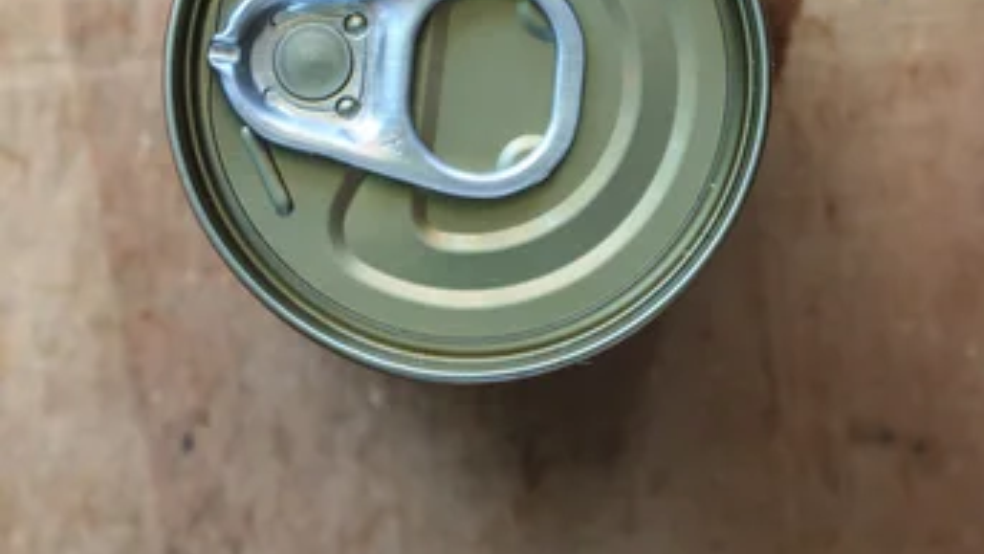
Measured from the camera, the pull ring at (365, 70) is 10.5 inches away.
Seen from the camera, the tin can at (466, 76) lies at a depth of 10.6 inches.
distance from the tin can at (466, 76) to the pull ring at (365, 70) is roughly 0.4 inches
